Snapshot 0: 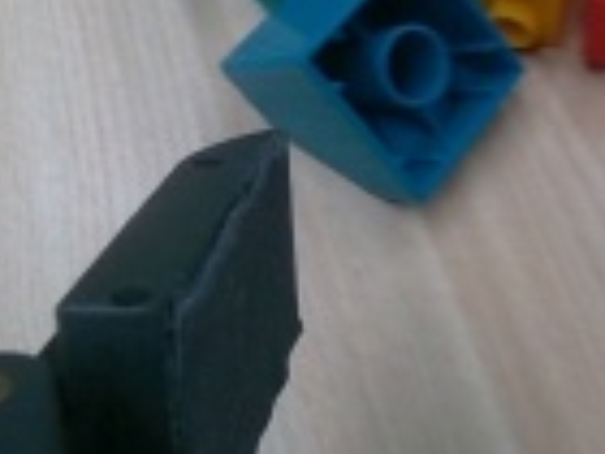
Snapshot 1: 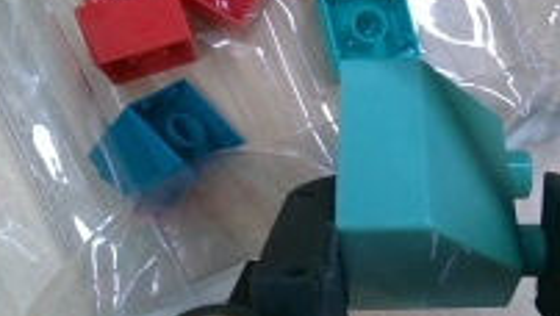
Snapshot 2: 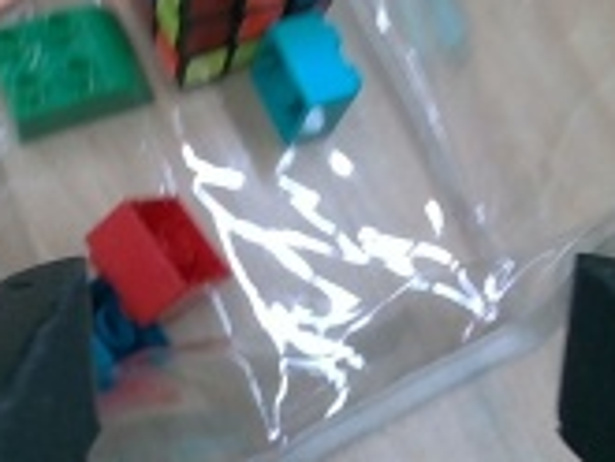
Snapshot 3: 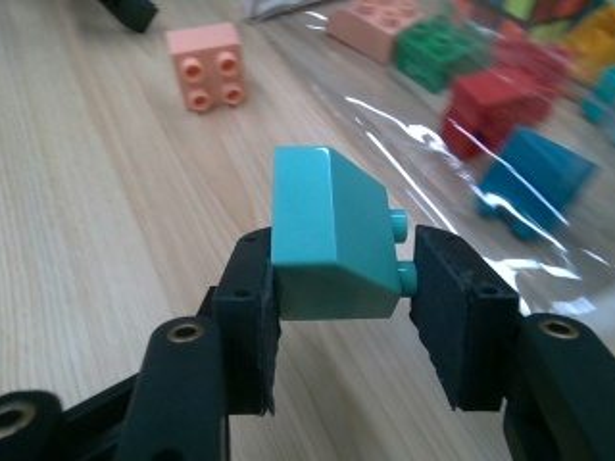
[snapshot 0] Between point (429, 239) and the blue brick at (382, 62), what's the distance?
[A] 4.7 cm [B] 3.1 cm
B
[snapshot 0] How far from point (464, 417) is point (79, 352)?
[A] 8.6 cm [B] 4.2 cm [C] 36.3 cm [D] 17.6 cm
A
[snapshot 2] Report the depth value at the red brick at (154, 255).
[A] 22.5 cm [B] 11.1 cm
A
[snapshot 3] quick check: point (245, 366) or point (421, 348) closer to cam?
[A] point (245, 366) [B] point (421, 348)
A
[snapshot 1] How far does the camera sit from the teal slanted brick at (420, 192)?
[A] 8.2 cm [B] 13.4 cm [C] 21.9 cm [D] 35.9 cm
A
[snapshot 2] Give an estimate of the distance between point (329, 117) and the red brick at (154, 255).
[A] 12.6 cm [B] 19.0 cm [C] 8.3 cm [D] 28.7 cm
C
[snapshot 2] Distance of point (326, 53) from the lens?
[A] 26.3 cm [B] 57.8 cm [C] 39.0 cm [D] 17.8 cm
A
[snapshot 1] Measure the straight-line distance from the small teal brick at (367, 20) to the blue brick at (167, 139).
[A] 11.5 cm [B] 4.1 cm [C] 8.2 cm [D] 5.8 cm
C
